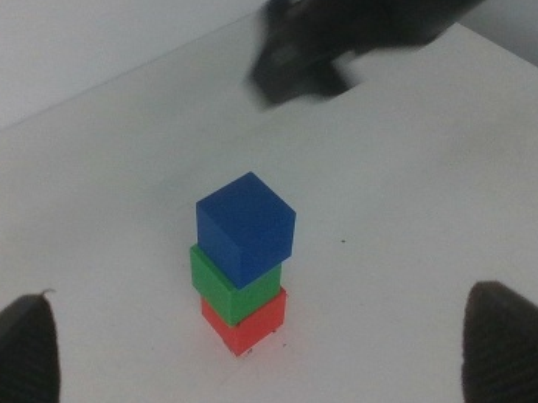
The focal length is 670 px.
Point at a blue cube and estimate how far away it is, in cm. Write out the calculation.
Location: (245, 217)
Edge pixels: (219, 189), (273, 267)
Size in the image = √((273 - 219)² + (267 - 189)²) = 95 px
Actual size ≈ 6.8 cm
Distance = focal length · actual size / size in the image = 670 · 6.8 / 95 = 48.0 cm
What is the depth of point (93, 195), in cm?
68.2
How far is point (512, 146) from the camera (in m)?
0.718
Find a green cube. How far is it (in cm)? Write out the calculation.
Location: (235, 301)
Edge pixels: (192, 280), (271, 299)
Size in the image = √((271 - 192)² + (299 - 280)²) = 81 px
Actual size ≈ 6.3 cm
Distance = focal length · actual size / size in the image = 670 · 6.3 / 81 = 52.1 cm
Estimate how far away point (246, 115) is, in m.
0.766
